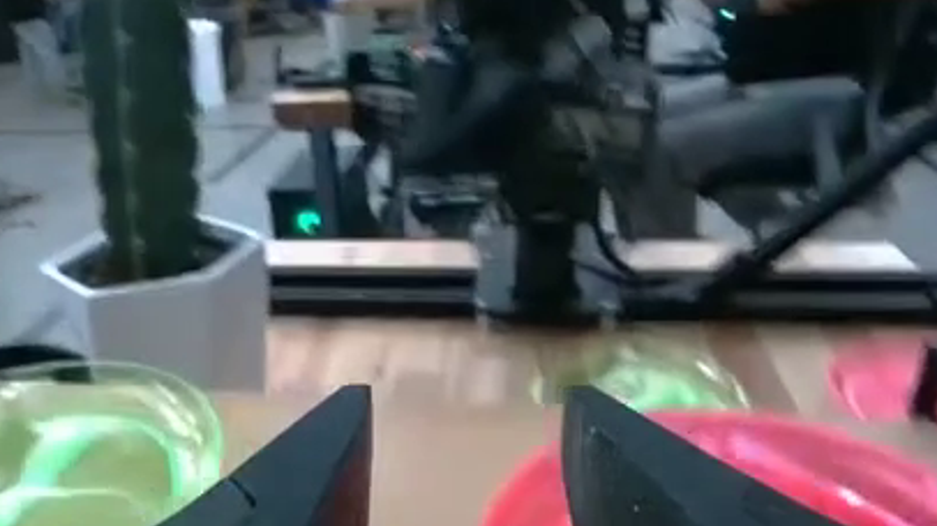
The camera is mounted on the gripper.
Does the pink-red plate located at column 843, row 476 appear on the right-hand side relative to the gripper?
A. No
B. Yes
B. Yes
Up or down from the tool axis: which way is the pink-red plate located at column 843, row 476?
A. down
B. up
A. down
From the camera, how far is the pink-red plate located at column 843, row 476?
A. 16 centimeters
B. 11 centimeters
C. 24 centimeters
C. 24 centimeters
